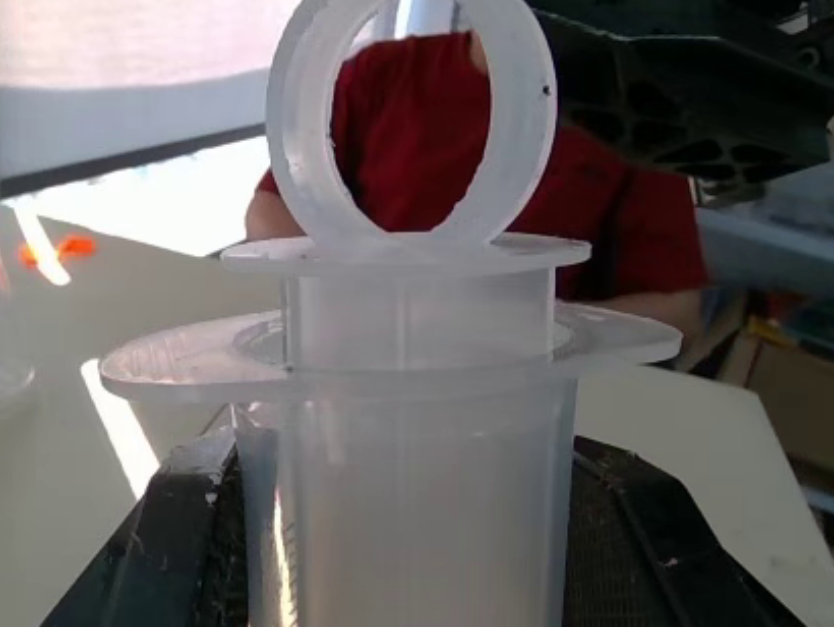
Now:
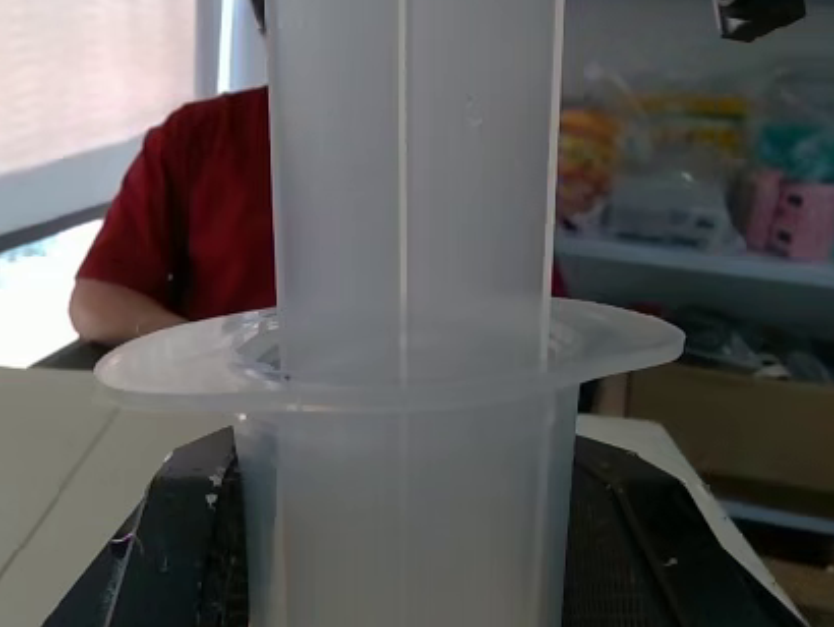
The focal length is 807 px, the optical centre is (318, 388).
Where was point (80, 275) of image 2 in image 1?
[259, 188]
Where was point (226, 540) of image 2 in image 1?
on the gripper
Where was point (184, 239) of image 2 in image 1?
[356, 166]
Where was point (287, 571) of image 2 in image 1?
moved
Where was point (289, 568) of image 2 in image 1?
moved
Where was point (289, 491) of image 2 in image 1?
moved
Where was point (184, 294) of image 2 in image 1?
hidden
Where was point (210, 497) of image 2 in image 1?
on the gripper
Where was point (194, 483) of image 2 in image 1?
on the gripper
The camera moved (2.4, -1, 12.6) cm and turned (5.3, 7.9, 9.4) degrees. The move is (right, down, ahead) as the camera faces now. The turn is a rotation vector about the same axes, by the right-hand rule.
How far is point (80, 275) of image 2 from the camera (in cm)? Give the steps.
Match in image 1: (259, 188)
Lens distortion: small
Corrected for the turn = (259, 188) rotated by (-5.3, -7.9, -9.4) degrees = (122, 283)
Parallax in x = 122 − 80 = 42 px
Pixels from centre = 122 − 318 = -196 px
Depth = (focal length × move right − pixels from centre × move ahead) / parallax = (807 × 2.4 − (-196) × 12.6) / 42 = (1936.8 − (-2469.6)) / 42 = 4406.4 / 42 = 104.9 cm
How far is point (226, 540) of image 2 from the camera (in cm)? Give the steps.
Match in image 1: it moves with the camera, so can't triangulate
Estimated depth ≈ 8.1 cm
